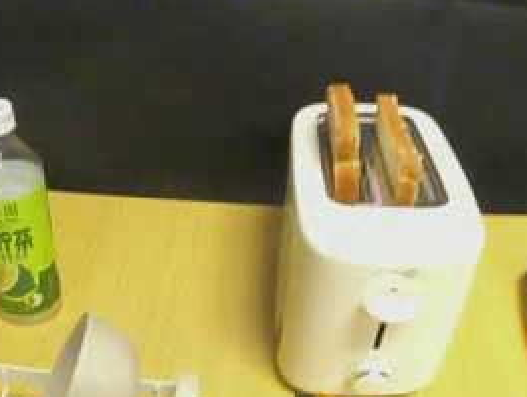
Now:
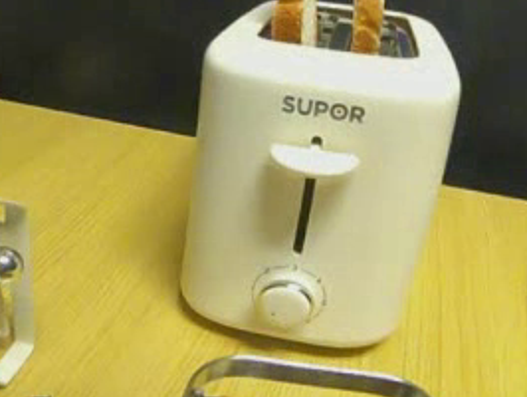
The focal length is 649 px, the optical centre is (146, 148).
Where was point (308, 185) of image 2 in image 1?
[389, 321]
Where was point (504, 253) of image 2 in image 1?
[492, 281]
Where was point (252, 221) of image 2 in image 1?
[343, 337]
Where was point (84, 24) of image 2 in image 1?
[92, 105]
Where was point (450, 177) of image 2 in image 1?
hidden
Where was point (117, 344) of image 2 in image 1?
out of view
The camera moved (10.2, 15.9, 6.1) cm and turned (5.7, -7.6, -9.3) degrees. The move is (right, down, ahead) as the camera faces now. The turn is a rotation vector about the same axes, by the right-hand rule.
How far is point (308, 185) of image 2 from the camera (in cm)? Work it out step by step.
Match in image 1: (389, 321)
Lens distortion: too large to triangulate
Estimated depth ≈ 26.3 cm
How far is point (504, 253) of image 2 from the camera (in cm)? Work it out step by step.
Match in image 1: (492, 281)
Lens distortion: too large to triangulate
Estimated depth ≈ 40.1 cm
